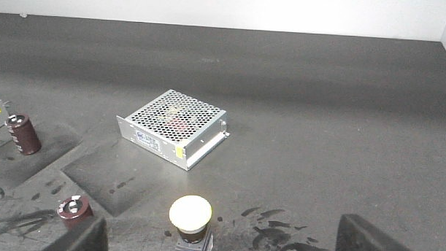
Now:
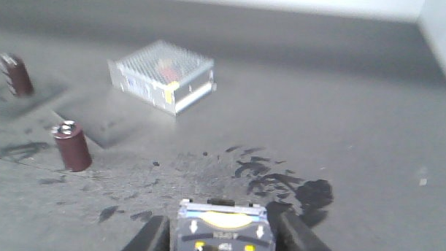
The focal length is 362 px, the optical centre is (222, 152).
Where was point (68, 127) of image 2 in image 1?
[75, 203]
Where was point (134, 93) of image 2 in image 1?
[144, 144]
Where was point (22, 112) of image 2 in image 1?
[29, 173]
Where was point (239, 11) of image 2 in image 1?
[250, 39]
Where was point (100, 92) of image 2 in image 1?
[109, 145]
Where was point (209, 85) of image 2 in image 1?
[221, 133]
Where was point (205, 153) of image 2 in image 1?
[220, 218]
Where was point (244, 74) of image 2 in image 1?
[258, 116]
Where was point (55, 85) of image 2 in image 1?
[62, 139]
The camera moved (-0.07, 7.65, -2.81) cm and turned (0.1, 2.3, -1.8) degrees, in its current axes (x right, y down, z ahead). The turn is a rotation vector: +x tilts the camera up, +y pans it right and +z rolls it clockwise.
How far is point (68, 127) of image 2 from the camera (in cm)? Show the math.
Match in image 1: (75, 203)
Lens distortion: small
Without the rotation = (75, 203) rotated by (-0.1, -2.3, 1.8) degrees = (56, 200)
Parallax in y = 200 − 127 = 73 px
Pixels from centre = 200 − 152 = 48 px
Depth = (focal length × move down − pixels from centre × move ahead) / parallax = (362 × 7.65 − 48 × (-2.81)) / 73 = (2769.3 − (-134.88)) / 73 = 2904.18 / 73 = 39.8 cm
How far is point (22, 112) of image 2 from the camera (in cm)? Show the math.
Match in image 1: (29, 173)
Lens distortion: small
Without the rotation = (29, 173) rotated by (-0.1, -2.3, 1.8) degrees = (9, 168)
Parallax in y = 168 − 112 = 56 px
Pixels from centre = 168 − 152 = 16 px
Depth = (focal length × move down − pixels from centre × move ahead) / parallax = (362 × 7.65 − 16 × (-2.81)) / 56 = (2769.3 − (-44.96)) / 56 = 2814.26 / 56 = 50.3 cm
